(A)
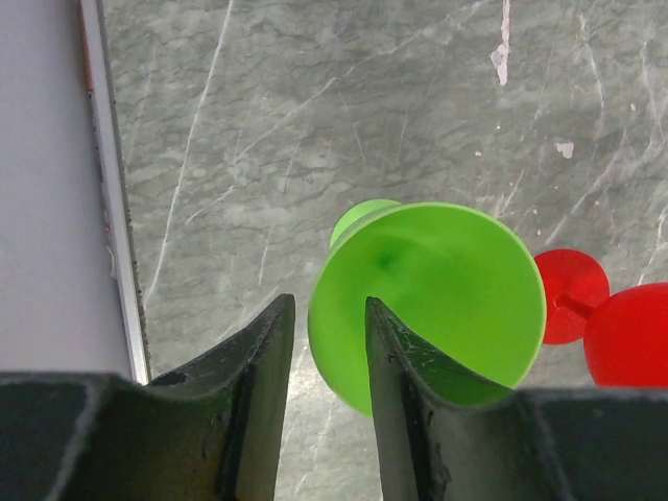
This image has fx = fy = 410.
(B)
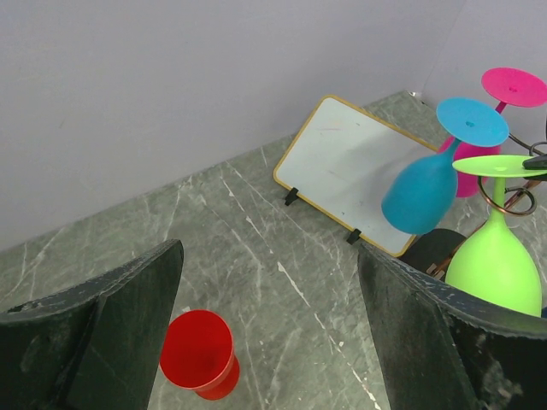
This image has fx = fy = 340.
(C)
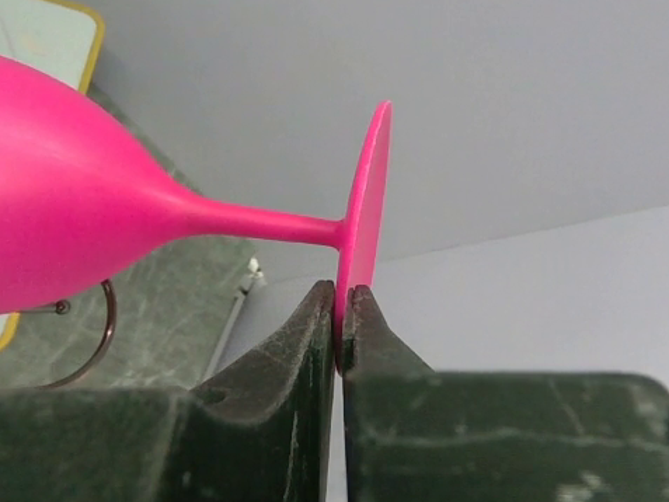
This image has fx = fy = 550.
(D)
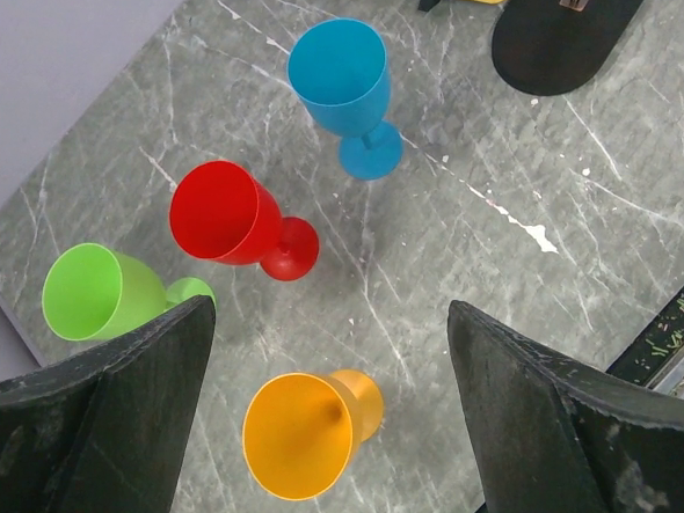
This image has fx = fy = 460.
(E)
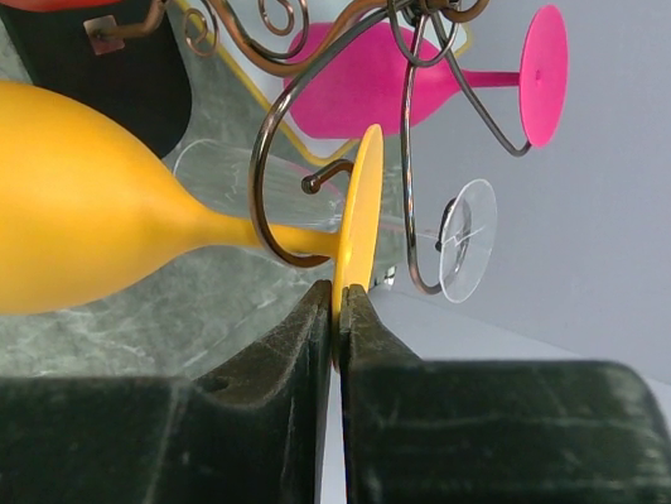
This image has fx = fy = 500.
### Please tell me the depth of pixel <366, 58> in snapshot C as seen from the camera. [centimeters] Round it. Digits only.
51

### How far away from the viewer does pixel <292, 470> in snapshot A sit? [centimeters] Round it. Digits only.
34

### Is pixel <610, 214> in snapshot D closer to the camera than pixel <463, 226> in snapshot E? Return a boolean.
false

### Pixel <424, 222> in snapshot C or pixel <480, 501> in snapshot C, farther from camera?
pixel <424, 222> in snapshot C

